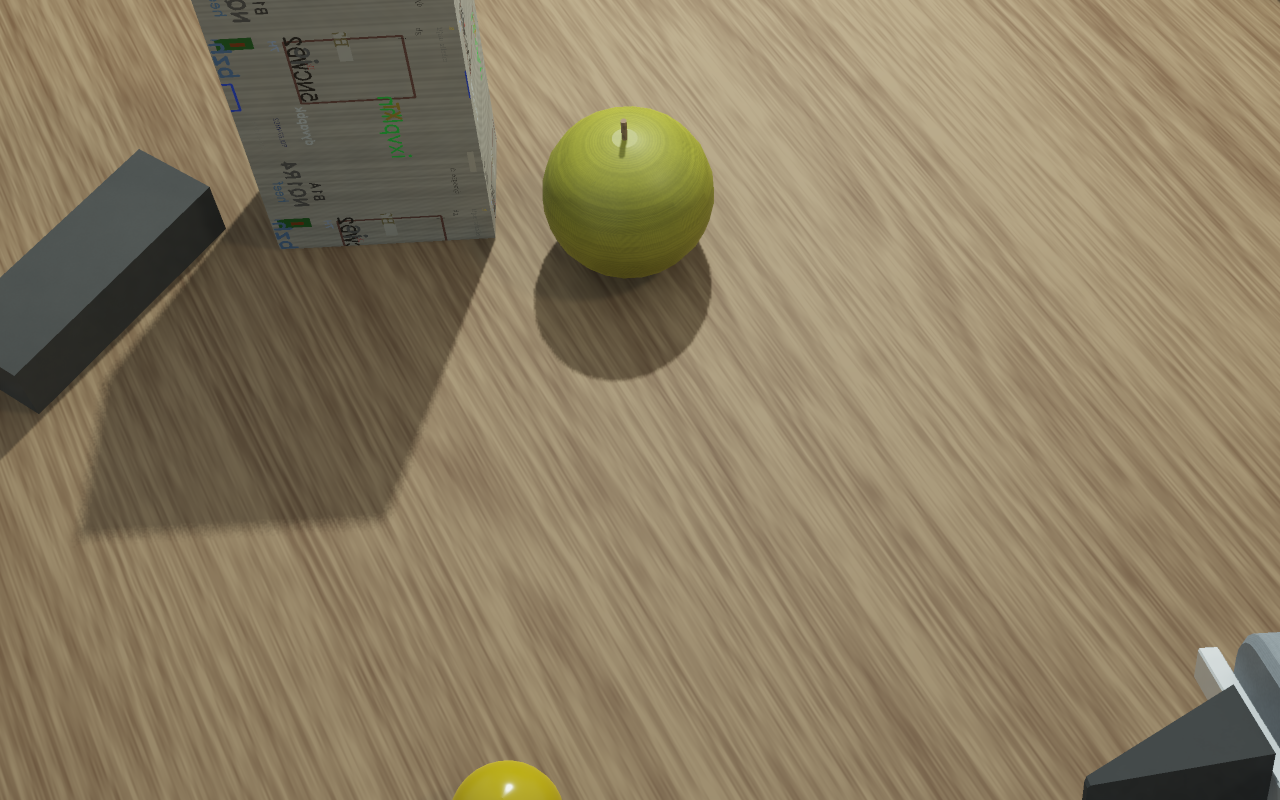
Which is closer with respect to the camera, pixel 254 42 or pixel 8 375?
pixel 254 42

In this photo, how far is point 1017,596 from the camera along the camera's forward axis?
1.990ft

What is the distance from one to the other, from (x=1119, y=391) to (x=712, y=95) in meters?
0.236

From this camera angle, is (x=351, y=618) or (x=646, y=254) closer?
(x=351, y=618)

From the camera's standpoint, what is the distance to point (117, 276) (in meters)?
0.671

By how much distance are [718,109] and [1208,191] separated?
0.734 ft

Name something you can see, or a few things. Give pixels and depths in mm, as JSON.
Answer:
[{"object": "block", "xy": [98, 274], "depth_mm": 672}]

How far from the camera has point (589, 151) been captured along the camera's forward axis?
25.63 inches

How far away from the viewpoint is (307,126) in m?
0.647

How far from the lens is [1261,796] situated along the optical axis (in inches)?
15.85

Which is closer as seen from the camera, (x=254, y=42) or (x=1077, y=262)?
(x=254, y=42)

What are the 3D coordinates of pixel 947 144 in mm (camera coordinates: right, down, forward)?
(141, -117, 733)

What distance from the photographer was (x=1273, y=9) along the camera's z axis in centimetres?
77.2

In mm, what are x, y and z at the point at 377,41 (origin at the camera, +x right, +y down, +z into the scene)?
(-100, -137, 610)

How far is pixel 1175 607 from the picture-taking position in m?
0.602

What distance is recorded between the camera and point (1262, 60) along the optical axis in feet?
2.474

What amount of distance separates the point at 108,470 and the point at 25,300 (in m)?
0.081

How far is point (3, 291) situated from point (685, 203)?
0.287 metres
